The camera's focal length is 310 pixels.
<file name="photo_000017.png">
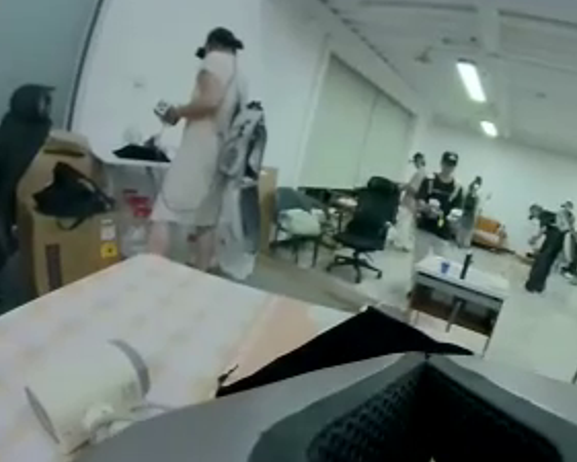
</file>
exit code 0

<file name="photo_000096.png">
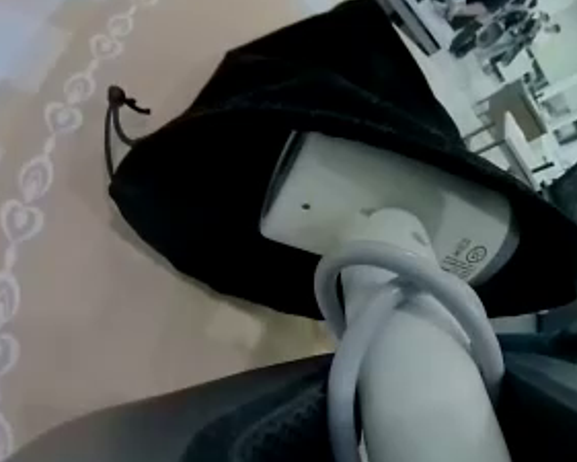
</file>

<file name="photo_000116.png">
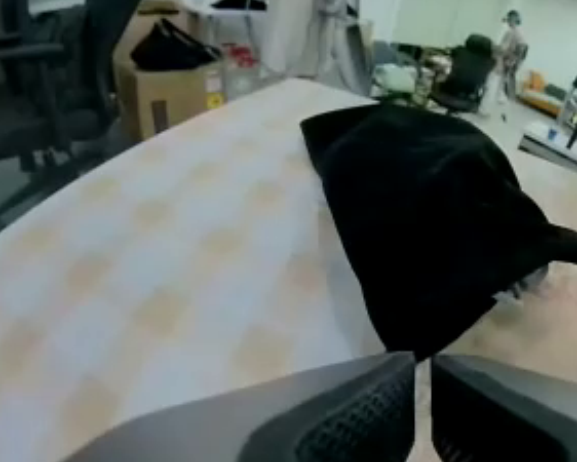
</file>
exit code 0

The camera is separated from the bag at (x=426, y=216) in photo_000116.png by 0.6 feet.
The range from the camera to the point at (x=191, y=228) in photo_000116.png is 0.9 feet.
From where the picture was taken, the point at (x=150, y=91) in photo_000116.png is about 4.9 feet away.
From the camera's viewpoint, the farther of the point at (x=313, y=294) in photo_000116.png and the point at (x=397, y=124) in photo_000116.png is the point at (x=397, y=124) in photo_000116.png.
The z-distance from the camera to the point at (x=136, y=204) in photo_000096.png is 0.5 feet.
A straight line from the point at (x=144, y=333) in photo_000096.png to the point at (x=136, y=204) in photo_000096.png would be 0.2 feet long.
